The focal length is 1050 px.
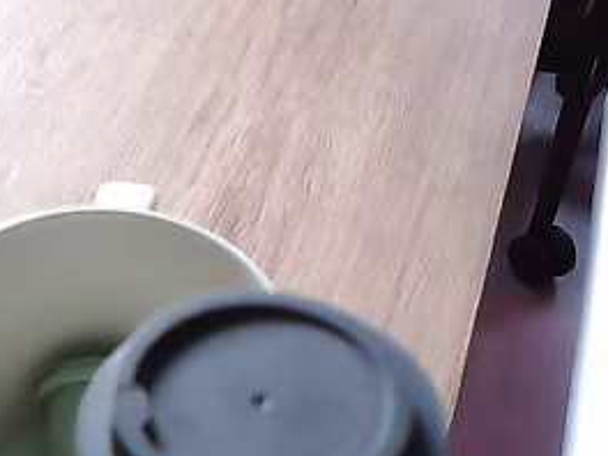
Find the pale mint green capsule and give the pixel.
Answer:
(67,436)

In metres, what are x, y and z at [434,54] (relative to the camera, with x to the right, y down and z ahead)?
(0.052, -0.070, 0.437)

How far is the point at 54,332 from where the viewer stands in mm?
259

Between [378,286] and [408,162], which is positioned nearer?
[378,286]

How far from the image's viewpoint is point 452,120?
409mm

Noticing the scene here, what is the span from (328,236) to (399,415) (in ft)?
0.85

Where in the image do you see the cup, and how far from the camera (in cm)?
[14, 367], 25.6 cm

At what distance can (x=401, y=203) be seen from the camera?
374mm

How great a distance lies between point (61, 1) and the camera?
42.4 cm

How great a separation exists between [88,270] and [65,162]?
0.12m

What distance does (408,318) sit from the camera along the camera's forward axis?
0.34 meters

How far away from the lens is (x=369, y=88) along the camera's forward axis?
0.41 m

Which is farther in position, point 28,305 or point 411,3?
point 411,3

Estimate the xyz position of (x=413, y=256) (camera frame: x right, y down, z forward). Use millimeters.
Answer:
(36, 10, 356)

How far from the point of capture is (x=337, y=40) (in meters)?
0.43

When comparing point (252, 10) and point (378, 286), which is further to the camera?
point (252, 10)

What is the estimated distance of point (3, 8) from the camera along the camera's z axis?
16.33 inches

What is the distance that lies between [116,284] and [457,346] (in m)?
0.12

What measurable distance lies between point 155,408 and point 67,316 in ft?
0.55
